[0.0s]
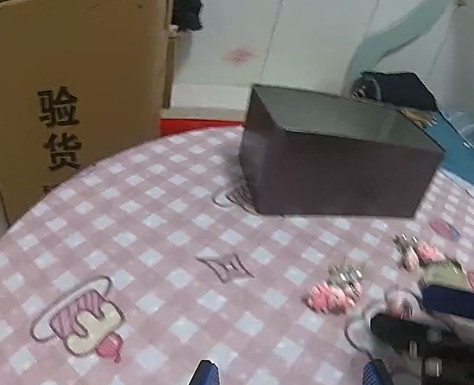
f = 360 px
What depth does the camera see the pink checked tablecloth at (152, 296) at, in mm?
It's roughly 186 mm from the lens.
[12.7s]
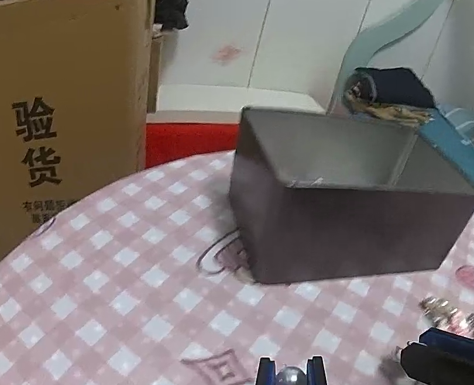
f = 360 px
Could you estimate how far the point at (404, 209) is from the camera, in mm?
About 184 mm.
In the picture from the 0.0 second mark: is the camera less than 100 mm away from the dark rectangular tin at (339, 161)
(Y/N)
N.
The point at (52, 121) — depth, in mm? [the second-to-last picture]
Somewhere near 797 mm.
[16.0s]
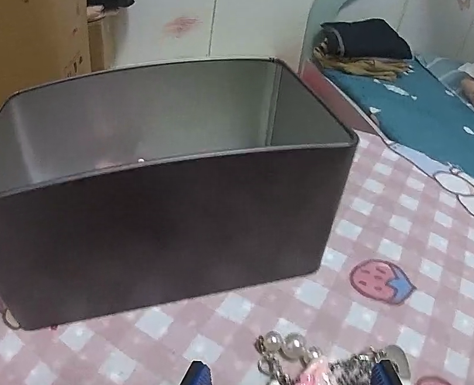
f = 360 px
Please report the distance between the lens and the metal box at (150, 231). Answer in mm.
About 118 mm.
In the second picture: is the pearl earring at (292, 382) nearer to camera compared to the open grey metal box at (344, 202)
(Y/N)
Y.
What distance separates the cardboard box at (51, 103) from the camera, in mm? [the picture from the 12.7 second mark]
697 mm from the camera.
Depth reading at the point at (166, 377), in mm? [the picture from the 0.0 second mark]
The point at (166, 377) sits about 148 mm away.
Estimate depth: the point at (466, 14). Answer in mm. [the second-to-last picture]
I'd say 1335 mm.
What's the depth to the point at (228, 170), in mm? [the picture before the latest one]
About 298 mm from the camera.
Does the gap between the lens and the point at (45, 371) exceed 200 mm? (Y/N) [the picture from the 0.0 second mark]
N.
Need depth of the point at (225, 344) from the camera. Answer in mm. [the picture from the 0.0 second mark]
Around 166 mm.
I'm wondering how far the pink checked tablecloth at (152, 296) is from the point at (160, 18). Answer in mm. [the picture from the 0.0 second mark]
Just about 738 mm.
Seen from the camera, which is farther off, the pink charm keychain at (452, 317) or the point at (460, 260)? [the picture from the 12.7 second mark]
The point at (460, 260) is further away.
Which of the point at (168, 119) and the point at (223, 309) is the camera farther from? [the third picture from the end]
The point at (168, 119) is deeper.
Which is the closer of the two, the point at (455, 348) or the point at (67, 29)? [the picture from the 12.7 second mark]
The point at (455, 348) is closest.
